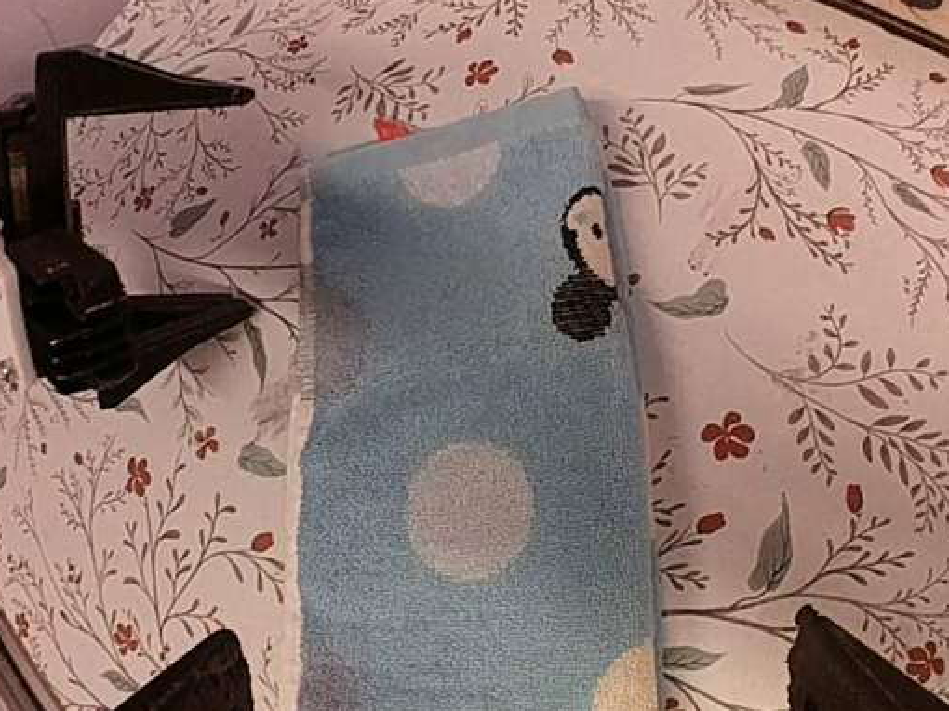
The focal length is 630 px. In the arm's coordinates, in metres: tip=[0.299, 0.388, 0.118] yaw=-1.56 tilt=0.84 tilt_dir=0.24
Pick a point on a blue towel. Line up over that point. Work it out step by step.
Blue towel: at (479, 635)
Going straight down, the gripper lands at: (594, 625)
Error right in the image ≈ -0.037 m
Error up in the image ≈ -0.004 m
Image right, in the arm's axes = (cos(yaw), sin(yaw)) = (cos(-1.56), sin(-1.56)) = (0.011, -1.000)
Image up, in the arm's axes = (-sin(yaw), cos(yaw)) = (1.000, 0.011)
Move = error right × image right + error up × image up = -0.037 × (0.011, -1.000) + (-0.004) × (1.000, 0.011) = (-0.004, 0.037) m
New position = tip + move = (0.299, 0.388) + (-0.004, 0.037) = (0.295, 0.425) m
Length of the move = √((-0.004)² + 0.037²) = 0.037 m
Lined up already (within 0.02 m)? 0.037 ≥ 0.02, so no
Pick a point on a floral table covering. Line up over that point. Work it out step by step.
Floral table covering: at (864, 281)
Going straight down, the gripper lands at: (594, 625)
Error right in the image ≈ 0.103 m
Error up in the image ≈ 0.107 m
Image right, in the arm's axes = (cos(yaw), sin(yaw)) = (cos(-1.56), sin(-1.56)) = (0.011, -1.000)
Image up, in the arm's axes = (-sin(yaw), cos(yaw)) = (1.000, 0.011)
Move = error right × image right + error up × image up = 0.103 × (0.011, -1.000) + 0.107 × (1.000, 0.011) = (0.108, -0.102) m
New position = tip + move = (0.299, 0.388) + (0.108, -0.102) = (0.407, 0.286) m
Length of the move = √(0.108² + (-0.102)²) = 0.149 m
Lined up already (within 0.02 m)? 0.149 ≥ 0.02, so no
